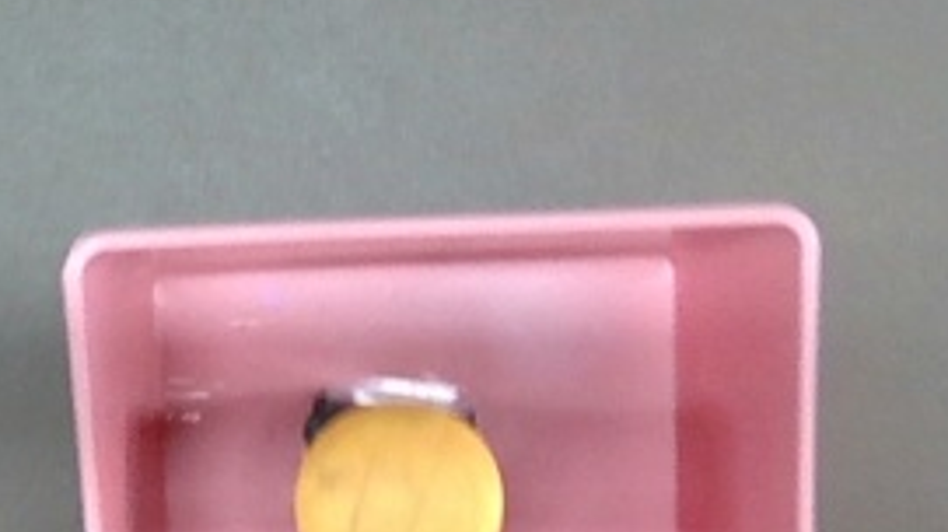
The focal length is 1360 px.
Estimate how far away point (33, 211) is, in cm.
31.6
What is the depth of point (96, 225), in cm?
31.8
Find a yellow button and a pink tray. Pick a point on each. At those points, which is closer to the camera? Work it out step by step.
Yellow button: pixel (400, 491), depth ≈ 24.8 cm
Pink tray: pixel (631, 351), depth ≈ 33.0 cm
Comparison: 24.8 < 33.0
Closer to the camera: yellow button
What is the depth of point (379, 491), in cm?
24.8
